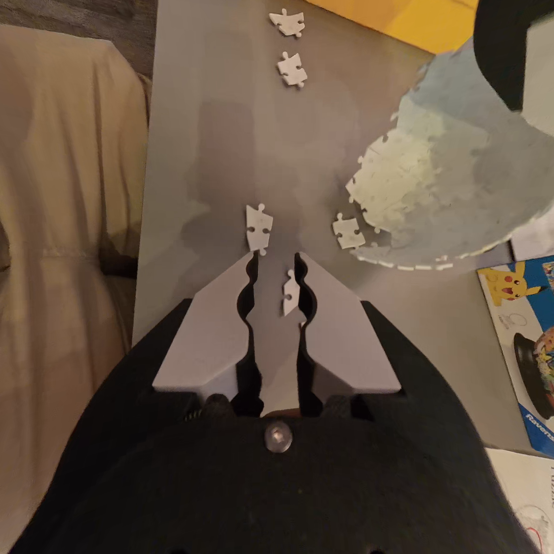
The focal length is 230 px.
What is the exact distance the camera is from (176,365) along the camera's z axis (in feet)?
0.224

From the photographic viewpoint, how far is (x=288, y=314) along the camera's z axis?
0.649ft

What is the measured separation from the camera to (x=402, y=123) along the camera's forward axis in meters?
0.193

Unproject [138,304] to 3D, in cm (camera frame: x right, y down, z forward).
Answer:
(-10.1, 2.0, 17.0)

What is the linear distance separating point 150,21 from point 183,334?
1496 mm

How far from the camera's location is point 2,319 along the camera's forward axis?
148mm

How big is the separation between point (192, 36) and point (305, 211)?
197 mm

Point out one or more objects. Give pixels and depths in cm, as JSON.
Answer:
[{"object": "beige cloth", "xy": [66, 209], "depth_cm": 17.4}]

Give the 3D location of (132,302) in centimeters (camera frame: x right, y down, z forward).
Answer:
(-13.1, 2.3, 21.1)

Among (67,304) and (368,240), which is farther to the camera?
(368,240)

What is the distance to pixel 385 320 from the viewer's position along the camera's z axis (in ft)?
0.280

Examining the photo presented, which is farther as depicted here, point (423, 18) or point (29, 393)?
point (423, 18)

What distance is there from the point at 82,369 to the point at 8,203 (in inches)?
4.79

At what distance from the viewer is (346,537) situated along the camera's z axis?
3.8 cm

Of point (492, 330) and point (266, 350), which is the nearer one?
point (266, 350)

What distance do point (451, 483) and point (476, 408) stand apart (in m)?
0.266

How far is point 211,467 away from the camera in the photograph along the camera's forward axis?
45mm

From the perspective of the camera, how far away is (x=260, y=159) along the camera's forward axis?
0.216 metres
